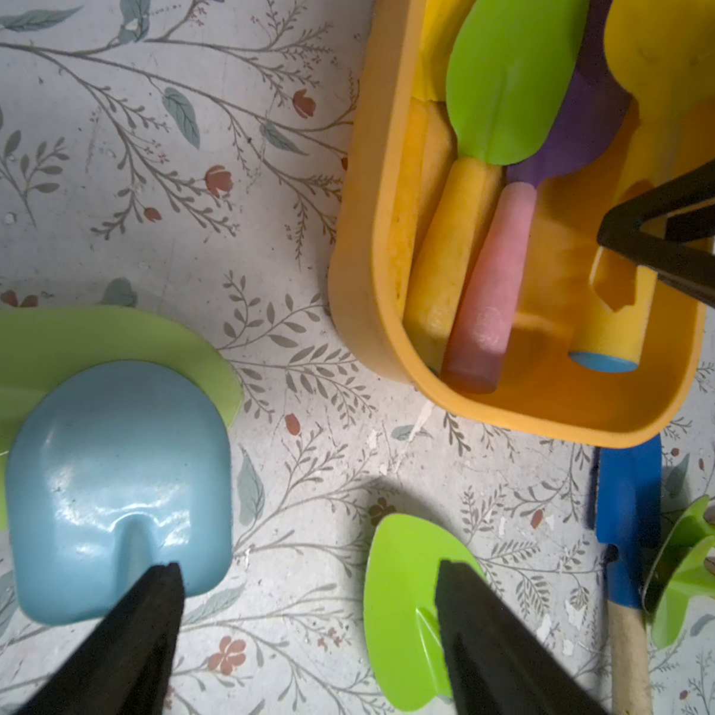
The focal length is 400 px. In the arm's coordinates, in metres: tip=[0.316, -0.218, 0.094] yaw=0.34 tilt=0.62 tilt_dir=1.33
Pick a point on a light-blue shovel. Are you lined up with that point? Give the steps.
Light-blue shovel: pixel (116, 482)
Spot straight below the gripper: (233, 492)
Gap right in the picture ≈ -0.044 m
Gap up in the picture ≈ 0.010 m
Picture right, in the arm's axes = (cos(yaw), sin(yaw)) = (cos(0.34), sin(0.34)) = (0.943, 0.333)
Picture up, in the arm's axes = (-sin(yaw), cos(yaw)) = (-0.333, 0.943)
Move = gap right × picture right + gap up × picture up = -0.044 × (0.943, 0.333) + 0.010 × (-0.333, 0.943) = (-0.045, -0.005) m
Target = tip + move = (0.316, -0.218) + (-0.045, -0.005) = (0.271, -0.223) m
Length of the move = √((-0.045)² + (-0.005)²) = 0.045 m
Lined up (within 0.02 m)? 0.045 ≥ 0.02, so no
